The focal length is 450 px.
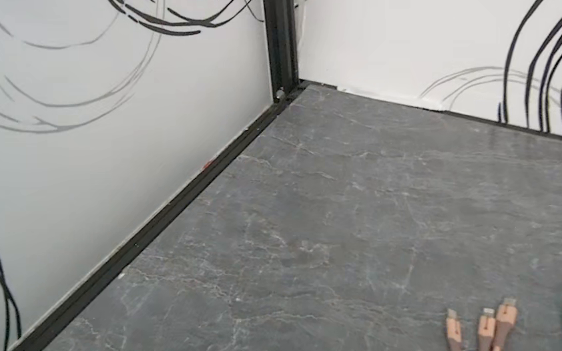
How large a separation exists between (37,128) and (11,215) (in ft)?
0.217

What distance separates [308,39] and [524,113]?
0.914 ft

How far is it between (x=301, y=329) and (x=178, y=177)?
0.244 meters

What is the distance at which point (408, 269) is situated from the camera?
346 millimetres

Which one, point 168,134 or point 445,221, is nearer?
point 445,221

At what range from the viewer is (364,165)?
44.1 cm

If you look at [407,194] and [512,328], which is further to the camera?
[407,194]

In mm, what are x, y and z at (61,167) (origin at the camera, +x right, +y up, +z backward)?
(-184, 8, -376)

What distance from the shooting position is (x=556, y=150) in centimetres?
43.6

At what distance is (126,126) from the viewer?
42.2cm

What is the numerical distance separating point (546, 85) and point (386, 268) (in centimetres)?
28.5

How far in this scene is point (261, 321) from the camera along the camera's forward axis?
325mm

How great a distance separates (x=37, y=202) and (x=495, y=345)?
0.349m

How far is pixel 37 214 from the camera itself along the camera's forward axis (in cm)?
36.9

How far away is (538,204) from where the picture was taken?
0.385 metres

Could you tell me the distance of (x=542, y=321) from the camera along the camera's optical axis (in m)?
0.308

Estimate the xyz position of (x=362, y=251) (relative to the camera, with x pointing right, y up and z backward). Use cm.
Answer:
(6.5, -5.5, -36.3)

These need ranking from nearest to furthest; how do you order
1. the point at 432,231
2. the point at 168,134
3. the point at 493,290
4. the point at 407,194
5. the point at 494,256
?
the point at 493,290
the point at 494,256
the point at 432,231
the point at 407,194
the point at 168,134

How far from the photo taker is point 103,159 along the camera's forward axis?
1.345 ft

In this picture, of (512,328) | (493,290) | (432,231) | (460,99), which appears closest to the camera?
(512,328)

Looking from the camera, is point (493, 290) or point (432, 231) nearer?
point (493, 290)

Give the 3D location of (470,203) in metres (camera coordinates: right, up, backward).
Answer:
(0.164, -0.021, -0.393)

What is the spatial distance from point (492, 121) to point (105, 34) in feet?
1.397
